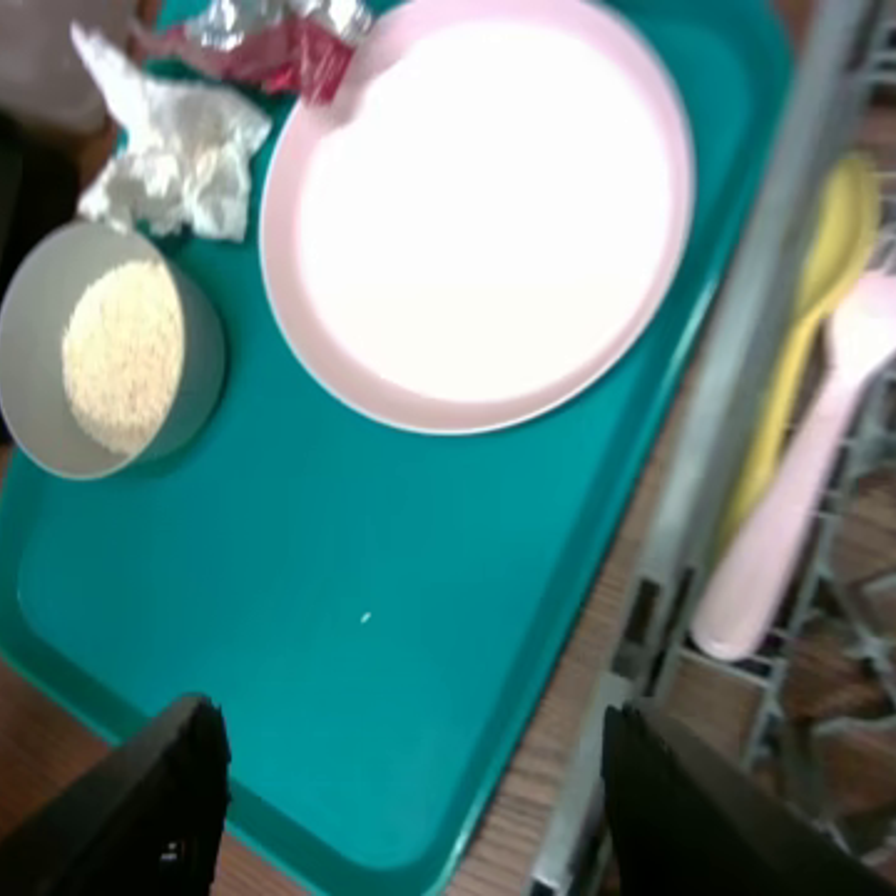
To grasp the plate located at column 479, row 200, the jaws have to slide right.
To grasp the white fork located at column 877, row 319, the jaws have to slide right.
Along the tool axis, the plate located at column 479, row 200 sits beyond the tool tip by 28.6 centimeters.
